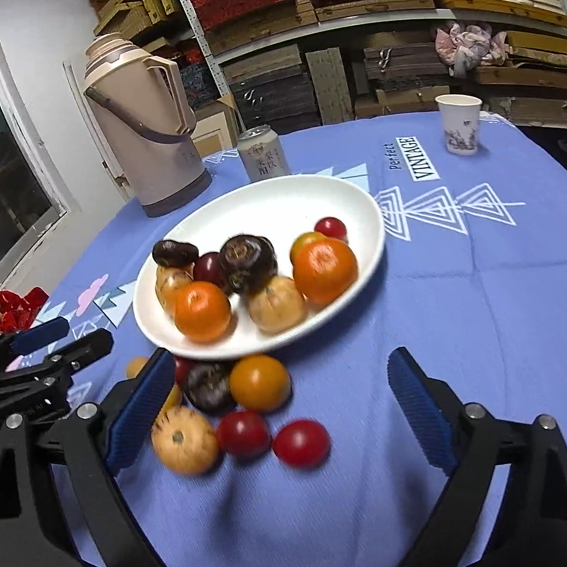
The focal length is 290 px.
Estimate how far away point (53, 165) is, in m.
1.034
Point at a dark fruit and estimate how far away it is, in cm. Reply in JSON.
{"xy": [242, 434], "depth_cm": 14.9}
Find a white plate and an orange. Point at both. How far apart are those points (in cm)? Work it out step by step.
White plate: at (278, 209), depth ≈ 35.2 cm
Orange: at (325, 267), depth ≈ 19.0 cm
Offset in the image plane ≈ 8.2 cm
Depth offset = 35.2 − 19.0 = 16.2 cm
Straight-line distance = √(offset in the image plane² + depth offset²) = √(8.2² + 16.2²) = 18.2 cm
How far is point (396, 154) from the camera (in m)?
0.396
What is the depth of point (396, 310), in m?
0.206
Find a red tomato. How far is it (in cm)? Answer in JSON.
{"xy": [302, 443], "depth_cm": 13.6}
